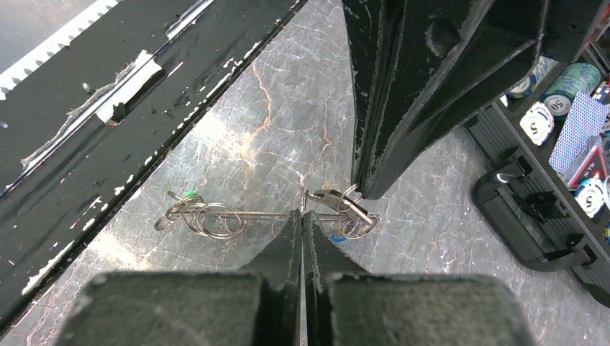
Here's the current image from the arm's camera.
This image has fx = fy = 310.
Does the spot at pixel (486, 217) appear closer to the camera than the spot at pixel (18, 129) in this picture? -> Nope.
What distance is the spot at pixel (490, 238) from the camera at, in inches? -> 14.3
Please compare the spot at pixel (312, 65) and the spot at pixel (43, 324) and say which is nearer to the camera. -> spot at pixel (43, 324)
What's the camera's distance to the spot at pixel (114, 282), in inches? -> 1.3
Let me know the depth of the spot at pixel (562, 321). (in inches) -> 14.7
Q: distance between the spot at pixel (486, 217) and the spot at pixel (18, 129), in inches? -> 18.0
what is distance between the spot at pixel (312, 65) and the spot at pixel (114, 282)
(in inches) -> 12.8
